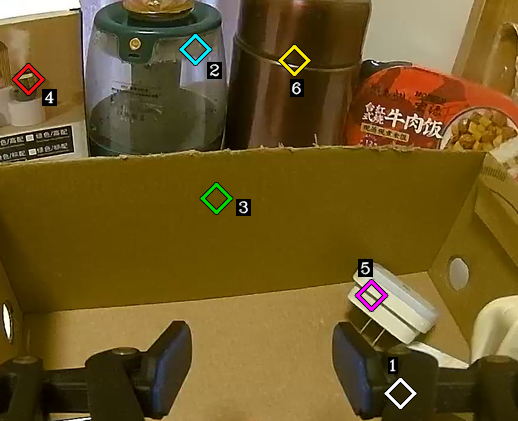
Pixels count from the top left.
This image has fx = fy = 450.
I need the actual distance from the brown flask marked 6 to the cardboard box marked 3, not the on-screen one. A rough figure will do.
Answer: 14 cm
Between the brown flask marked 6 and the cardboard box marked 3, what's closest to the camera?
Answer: the cardboard box
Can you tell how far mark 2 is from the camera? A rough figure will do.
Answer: 32 cm
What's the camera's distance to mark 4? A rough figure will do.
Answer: 27 cm
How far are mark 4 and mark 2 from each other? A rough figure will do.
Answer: 12 cm
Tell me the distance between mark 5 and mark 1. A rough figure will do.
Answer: 21 cm
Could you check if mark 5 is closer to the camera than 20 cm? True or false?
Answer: false
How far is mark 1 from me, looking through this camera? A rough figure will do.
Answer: 8 cm
